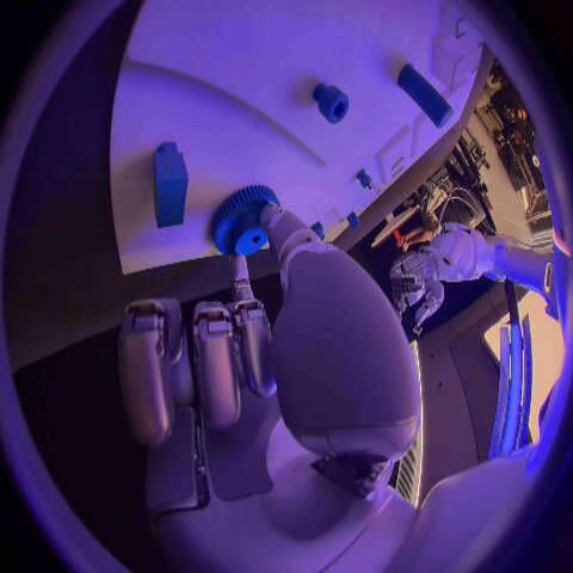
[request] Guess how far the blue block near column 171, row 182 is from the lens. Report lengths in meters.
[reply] About 0.044 meters.
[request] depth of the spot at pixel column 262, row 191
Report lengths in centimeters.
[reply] About 11.1 centimeters.
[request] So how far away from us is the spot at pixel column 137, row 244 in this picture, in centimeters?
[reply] Its depth is about 8.0 centimeters.
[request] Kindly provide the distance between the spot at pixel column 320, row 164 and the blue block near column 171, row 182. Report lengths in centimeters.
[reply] I'd say 11.9 centimeters.
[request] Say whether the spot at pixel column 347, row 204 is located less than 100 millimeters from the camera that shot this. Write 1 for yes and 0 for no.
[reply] 0
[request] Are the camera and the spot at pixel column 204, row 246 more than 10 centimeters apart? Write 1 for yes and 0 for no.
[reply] 1
